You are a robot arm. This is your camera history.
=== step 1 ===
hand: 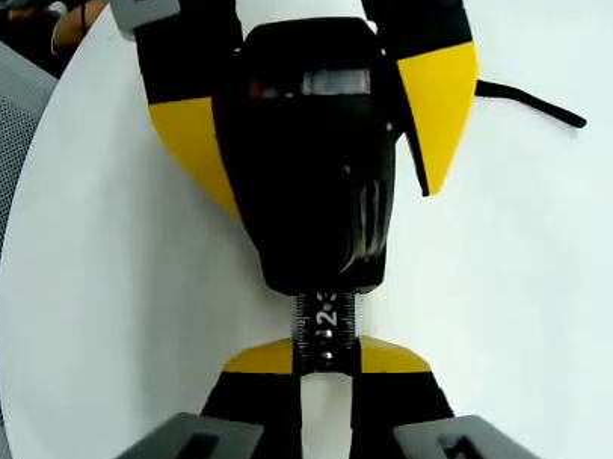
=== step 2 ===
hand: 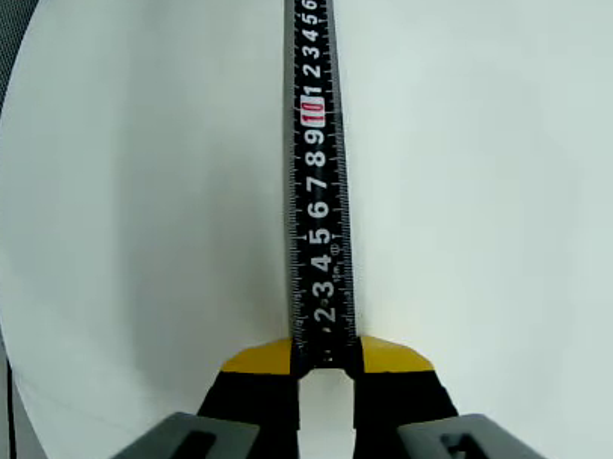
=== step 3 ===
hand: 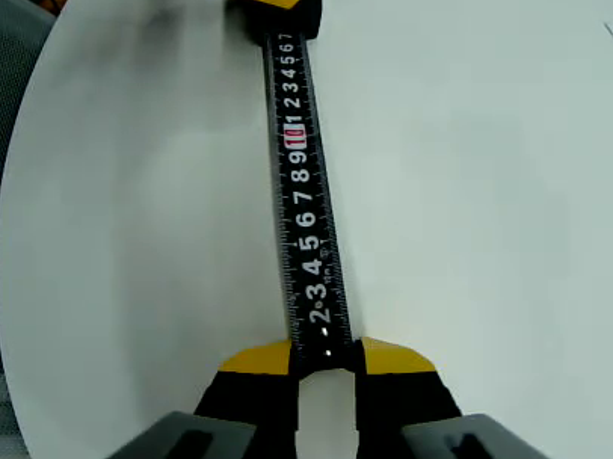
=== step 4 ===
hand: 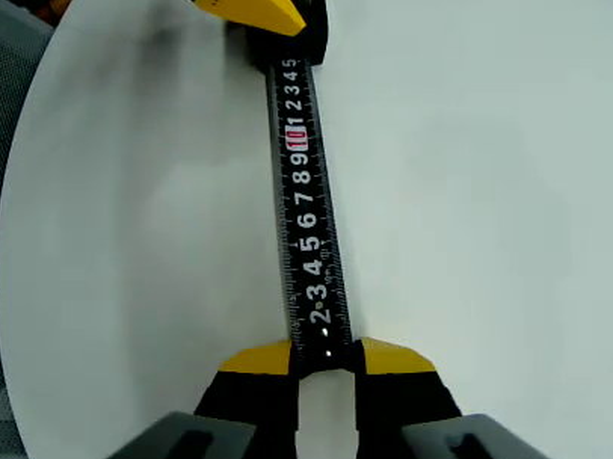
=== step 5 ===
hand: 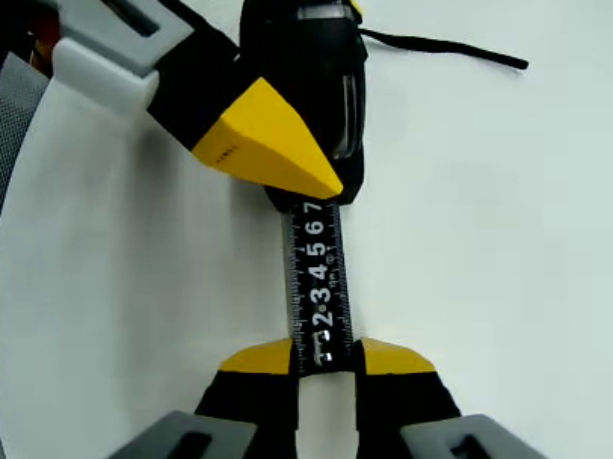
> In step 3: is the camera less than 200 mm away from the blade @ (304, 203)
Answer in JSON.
{"value": true}
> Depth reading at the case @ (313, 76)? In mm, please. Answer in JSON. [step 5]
{"value_mm": 93}
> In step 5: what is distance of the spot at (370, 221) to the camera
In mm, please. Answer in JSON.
{"value_mm": 147}
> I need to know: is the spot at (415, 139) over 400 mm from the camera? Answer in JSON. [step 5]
{"value": false}
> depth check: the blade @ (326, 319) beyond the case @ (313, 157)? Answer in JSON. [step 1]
{"value": true}
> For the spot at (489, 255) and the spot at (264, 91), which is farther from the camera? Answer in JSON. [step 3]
{"value": "spot at (264, 91)"}
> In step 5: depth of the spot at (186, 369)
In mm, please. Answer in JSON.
{"value_mm": 130}
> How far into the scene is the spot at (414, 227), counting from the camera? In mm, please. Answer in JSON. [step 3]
{"value_mm": 138}
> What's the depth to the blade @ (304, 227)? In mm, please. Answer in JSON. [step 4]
{"value_mm": 126}
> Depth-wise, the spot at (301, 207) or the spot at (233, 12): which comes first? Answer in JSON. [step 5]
{"value": "spot at (301, 207)"}
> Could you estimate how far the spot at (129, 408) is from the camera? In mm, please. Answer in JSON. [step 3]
{"value_mm": 129}
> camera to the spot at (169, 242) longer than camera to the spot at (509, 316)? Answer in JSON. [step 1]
{"value": true}
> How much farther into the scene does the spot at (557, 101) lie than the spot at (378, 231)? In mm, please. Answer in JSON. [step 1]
{"value_mm": 63}
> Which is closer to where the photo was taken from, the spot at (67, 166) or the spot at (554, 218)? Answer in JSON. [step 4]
{"value": "spot at (554, 218)"}
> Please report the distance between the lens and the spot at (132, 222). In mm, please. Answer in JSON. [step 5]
{"value_mm": 157}
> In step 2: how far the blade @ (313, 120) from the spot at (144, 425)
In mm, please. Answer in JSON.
{"value_mm": 182}
